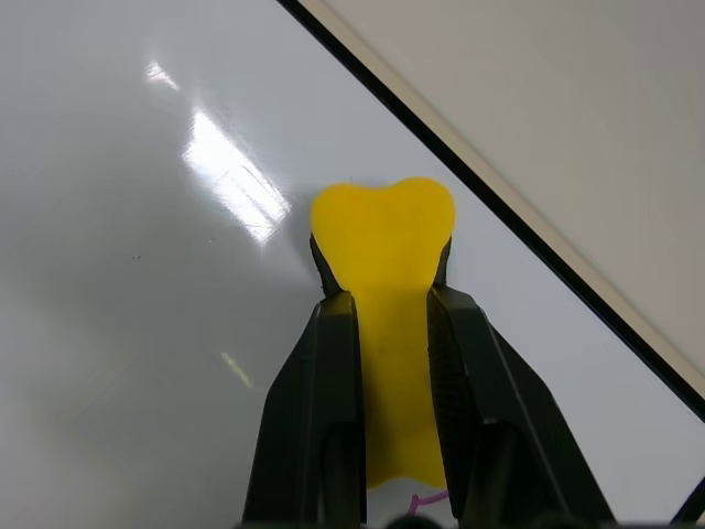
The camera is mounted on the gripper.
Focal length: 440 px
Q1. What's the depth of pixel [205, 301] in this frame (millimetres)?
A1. 111 mm

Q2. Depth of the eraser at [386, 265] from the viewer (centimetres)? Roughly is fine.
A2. 10 cm

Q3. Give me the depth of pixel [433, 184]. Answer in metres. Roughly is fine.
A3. 0.10 m

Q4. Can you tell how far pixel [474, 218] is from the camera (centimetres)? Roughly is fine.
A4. 12 cm

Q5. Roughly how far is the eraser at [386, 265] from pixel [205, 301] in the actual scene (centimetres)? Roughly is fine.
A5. 5 cm

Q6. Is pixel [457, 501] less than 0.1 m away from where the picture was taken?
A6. Yes

